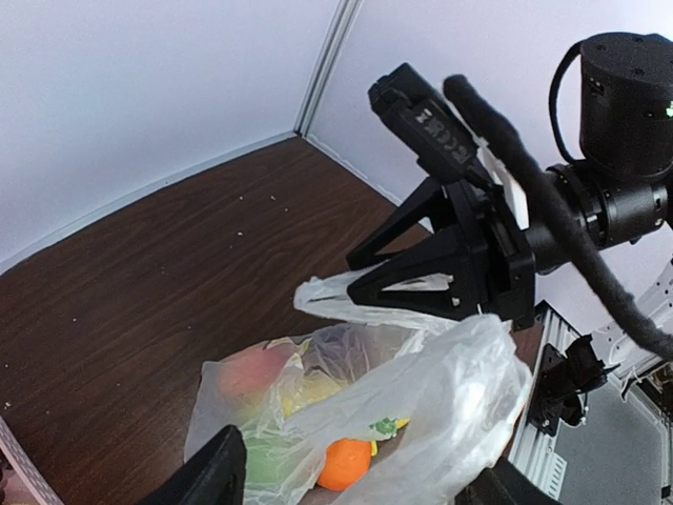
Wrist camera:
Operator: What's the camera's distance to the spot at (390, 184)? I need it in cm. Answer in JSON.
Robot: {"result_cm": 78.8}
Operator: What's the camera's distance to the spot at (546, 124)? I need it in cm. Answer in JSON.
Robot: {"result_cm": 54.5}
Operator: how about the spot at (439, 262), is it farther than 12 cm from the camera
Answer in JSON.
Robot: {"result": true}
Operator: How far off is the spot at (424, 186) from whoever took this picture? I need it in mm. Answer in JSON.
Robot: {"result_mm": 208}
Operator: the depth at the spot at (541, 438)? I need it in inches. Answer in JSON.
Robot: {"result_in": 18.9}
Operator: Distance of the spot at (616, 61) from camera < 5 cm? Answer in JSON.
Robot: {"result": false}
